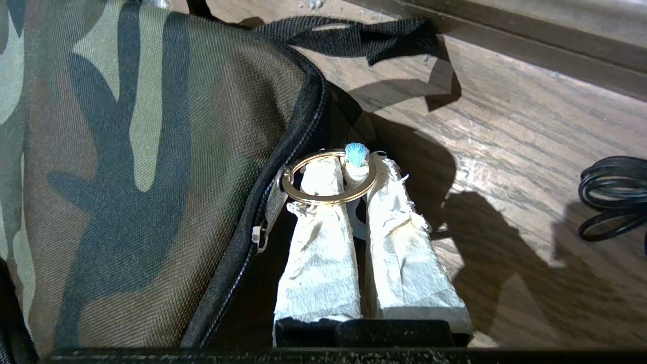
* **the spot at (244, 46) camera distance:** 15 centimetres
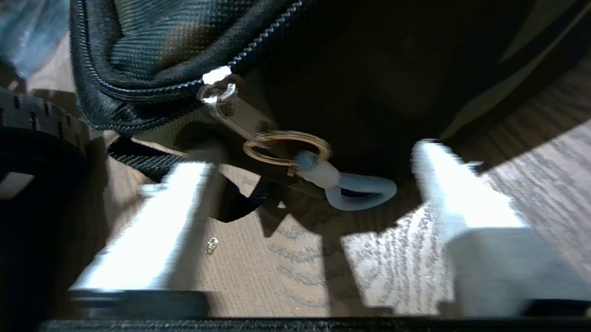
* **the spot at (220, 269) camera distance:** 27 centimetres
